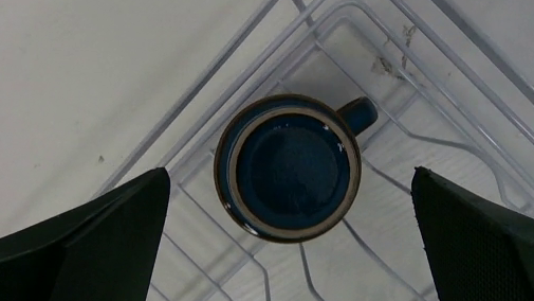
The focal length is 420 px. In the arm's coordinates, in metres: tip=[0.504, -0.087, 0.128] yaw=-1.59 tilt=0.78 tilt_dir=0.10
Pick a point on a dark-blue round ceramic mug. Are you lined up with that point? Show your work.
Dark-blue round ceramic mug: pixel (287, 182)
Where the gripper would land if lowered straight down: (292, 163)
Gap right in the image ≈ -0.002 m
Gap up in the image ≈ -0.008 m
Image right, in the arm's axes = (cos(yaw), sin(yaw)) = (cos(-1.59), sin(-1.59)) = (-0.019, -1.000)
Image up, in the arm's axes = (-sin(yaw), cos(yaw)) = (1.000, -0.019)
Move = gap right × image right + gap up × image up = -0.002 × (-0.019, -1.000) + (-0.008) × (1.000, -0.019) = (-0.008, 0.002) m
Goal = tip + move = (0.504, -0.087) + (-0.008, 0.002) = (0.496, -0.085) m
Length of the move = √((-0.008)² + 0.002²) = 0.008 m
Lined up (within 0.02 m)? 0.008 < 0.02, so yes
